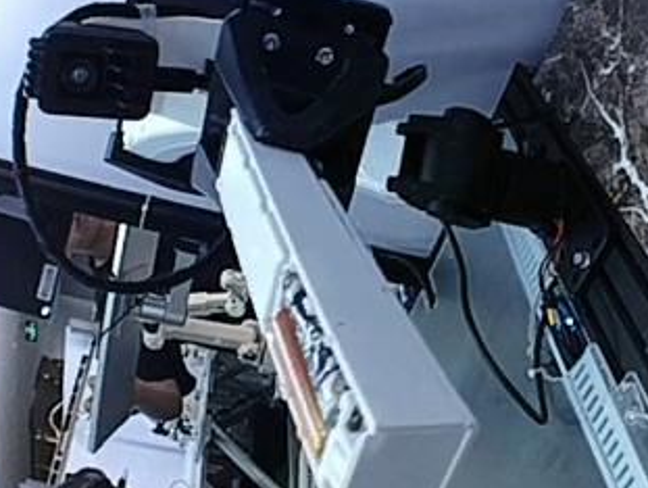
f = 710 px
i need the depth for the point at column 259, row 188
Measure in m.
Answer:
Approximately 0.197 metres.
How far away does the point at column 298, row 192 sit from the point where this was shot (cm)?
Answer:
Approximately 19.4 centimetres.
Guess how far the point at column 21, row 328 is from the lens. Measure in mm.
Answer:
Approximately 5916 millimetres.
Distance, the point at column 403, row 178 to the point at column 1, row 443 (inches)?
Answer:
Approximately 232.3 inches.
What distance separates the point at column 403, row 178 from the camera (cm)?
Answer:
Approximately 55.8 centimetres.
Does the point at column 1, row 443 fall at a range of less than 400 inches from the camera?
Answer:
Yes.
